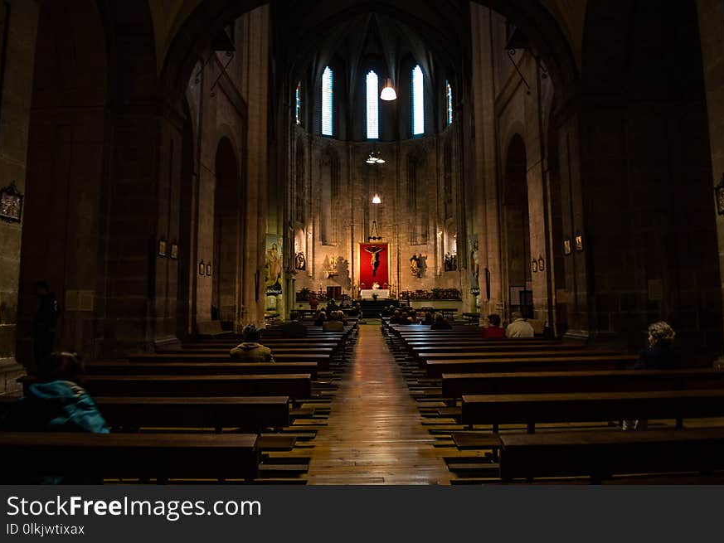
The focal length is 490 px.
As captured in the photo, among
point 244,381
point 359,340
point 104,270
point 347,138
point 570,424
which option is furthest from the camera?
point 347,138

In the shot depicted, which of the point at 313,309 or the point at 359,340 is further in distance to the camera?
the point at 313,309

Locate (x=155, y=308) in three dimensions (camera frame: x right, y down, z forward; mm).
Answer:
(-3538, 639, 8370)

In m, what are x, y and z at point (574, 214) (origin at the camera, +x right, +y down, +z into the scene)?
(3.88, -1.05, 8.92)

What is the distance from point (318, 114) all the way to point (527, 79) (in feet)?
72.2

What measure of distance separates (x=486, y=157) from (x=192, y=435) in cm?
1630

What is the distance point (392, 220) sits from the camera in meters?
33.8

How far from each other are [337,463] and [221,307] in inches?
466

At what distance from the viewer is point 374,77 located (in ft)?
111

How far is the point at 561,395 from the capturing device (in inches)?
130

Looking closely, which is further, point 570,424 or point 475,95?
point 475,95

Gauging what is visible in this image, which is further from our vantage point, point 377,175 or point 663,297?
point 377,175

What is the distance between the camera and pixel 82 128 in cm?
818

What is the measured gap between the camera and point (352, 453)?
3906 millimetres

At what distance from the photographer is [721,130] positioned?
4813 millimetres

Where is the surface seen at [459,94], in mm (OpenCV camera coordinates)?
(4990, -9010, 24902)

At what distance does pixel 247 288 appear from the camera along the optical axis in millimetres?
15425

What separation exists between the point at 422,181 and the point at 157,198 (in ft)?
87.6

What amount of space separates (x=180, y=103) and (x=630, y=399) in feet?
29.9

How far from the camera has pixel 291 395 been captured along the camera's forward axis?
411 centimetres

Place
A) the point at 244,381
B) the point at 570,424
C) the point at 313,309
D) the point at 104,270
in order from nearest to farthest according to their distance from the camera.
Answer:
the point at 244,381
the point at 570,424
the point at 104,270
the point at 313,309

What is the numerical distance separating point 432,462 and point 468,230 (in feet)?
63.7

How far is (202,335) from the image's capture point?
11.9 m
